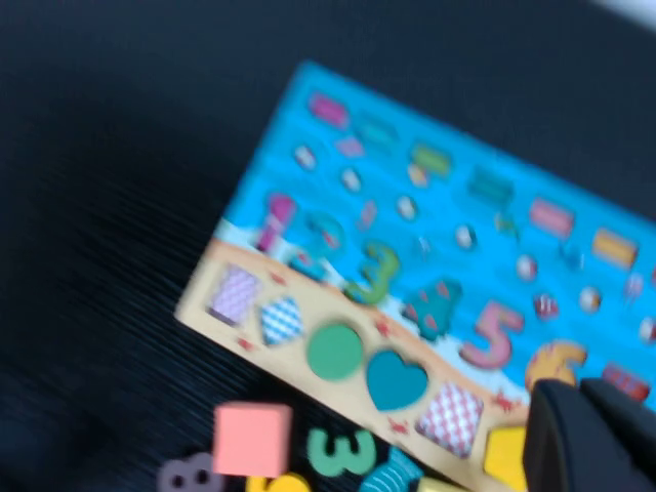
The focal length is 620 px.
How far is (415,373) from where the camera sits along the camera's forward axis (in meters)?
0.369

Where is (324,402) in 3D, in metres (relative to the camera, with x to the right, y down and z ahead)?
(0.003, 0.090, 0.374)

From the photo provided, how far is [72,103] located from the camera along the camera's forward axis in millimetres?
425

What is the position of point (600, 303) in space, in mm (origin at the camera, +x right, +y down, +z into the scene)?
(165, 30, 367)

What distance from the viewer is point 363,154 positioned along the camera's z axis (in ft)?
1.301

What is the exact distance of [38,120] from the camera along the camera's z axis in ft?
1.395

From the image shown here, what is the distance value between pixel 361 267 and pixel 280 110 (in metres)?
0.118

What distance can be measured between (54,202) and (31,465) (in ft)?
0.551

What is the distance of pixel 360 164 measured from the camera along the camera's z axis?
0.395 m

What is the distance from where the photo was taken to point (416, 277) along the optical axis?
38.0cm

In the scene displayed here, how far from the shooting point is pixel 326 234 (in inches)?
15.35

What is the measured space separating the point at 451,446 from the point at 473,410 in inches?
0.96

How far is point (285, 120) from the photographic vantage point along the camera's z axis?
406 mm

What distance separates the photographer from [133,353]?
391 mm

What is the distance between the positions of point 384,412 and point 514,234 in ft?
0.438

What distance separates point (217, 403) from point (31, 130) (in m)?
0.225

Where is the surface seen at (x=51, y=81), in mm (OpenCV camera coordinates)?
(-184, -118, 429)

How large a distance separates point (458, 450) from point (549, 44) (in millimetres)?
259
